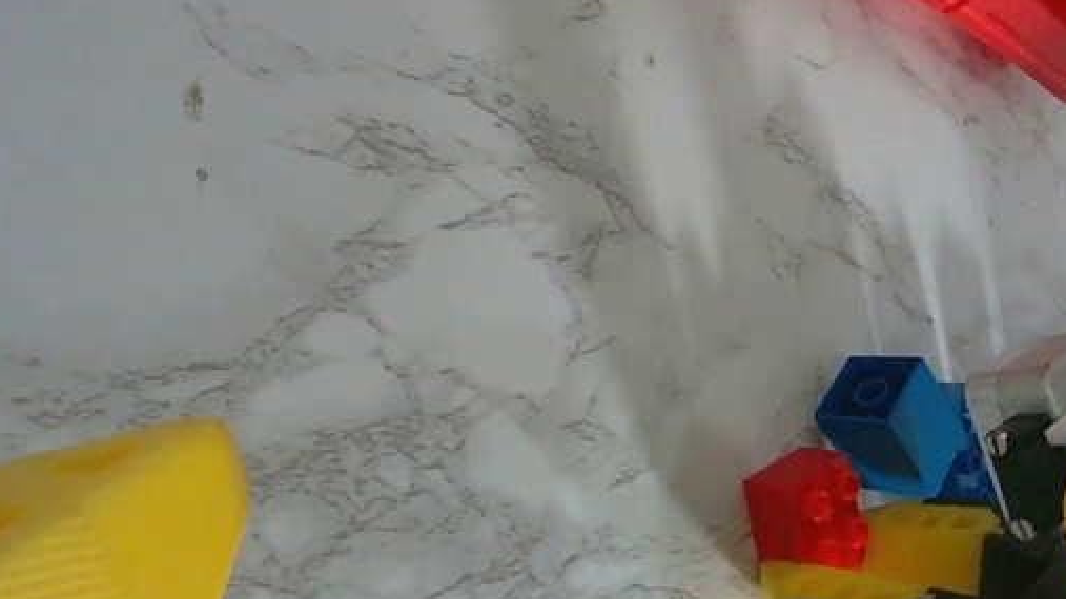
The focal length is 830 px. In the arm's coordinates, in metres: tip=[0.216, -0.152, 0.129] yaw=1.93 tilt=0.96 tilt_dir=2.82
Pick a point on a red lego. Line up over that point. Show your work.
Red lego: at (827, 505)
Spot straight below the gripper: (299, 411)
Offset right in the image ≈ 0.157 m
Offset up in the image ≈ -0.032 m
Image right, in the arm's axes = (cos(yaw), sin(yaw)) = (cos(1.93), sin(1.93)) = (-0.352, 0.936)
Image up, in the arm's axes = (-sin(yaw), cos(yaw)) = (-0.936, -0.352)
Move = offset right · image right + offset up · image up = 0.157 · (-0.352, 0.936) + (-0.032) · (-0.936, -0.352) = (-0.025, 0.158) m
Goal = tip + move = (0.216, -0.152) + (-0.025, 0.158) = (0.191, 0.006) m
Distance to move = √((-0.025)² + 0.158²) = 0.160 m
Lined up before the move (within 0.02 m)? 0.160 ≥ 0.02, so no
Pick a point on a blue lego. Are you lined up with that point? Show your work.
Blue lego: at (892, 425)
Spot straight below the gripper: (299, 411)
Offset right in the image ≈ 0.182 m
Offset up in the image ≈ -0.008 m
Image right, in the arm's axes = (cos(yaw), sin(yaw)) = (cos(1.93), sin(1.93)) = (-0.352, 0.936)
Image up, in the arm's axes = (-sin(yaw), cos(yaw)) = (-0.936, -0.352)
Move = offset right · image right + offset up · image up = 0.182 · (-0.352, 0.936) + (-0.008) · (-0.936, -0.352) = (-0.057, 0.173) m
Goal = tip + move = (0.216, -0.152) + (-0.057, 0.173) = (0.159, 0.021) m
Distance to move = √((-0.057)² + 0.173²) = 0.182 m
Lined up (within 0.02 m)? 0.182 ≥ 0.02, so no
